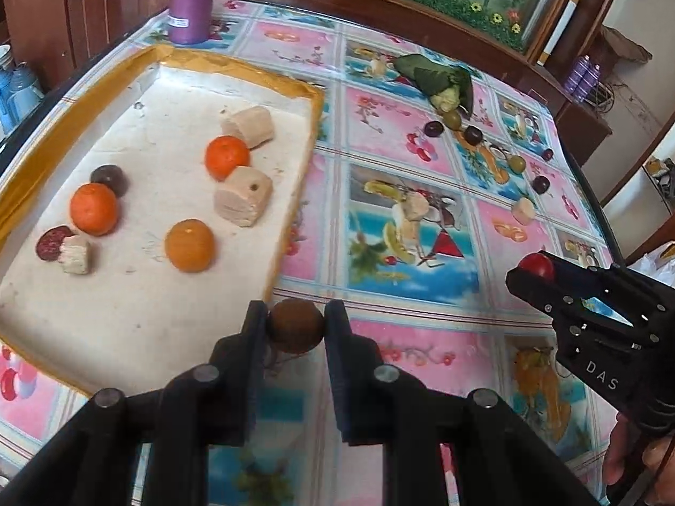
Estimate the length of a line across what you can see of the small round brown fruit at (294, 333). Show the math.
Real size: about 2.0 cm
Edge pixels: (291, 354), (299, 299)
Size in pixels = sqrt((299 - 291)^2 + (354 - 299)^2) = 56 px
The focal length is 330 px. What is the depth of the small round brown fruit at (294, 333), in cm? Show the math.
Depth = focal length * real size / size in pixels = 330 * 2.0 / 56 = 11.8 cm
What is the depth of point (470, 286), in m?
0.246
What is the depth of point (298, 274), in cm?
22.2
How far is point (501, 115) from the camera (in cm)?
47.0
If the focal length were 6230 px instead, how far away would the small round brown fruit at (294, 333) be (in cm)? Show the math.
Depth = focal length * real size / size in pixels = 6230 * 2.0 / 56 = 222.5 cm
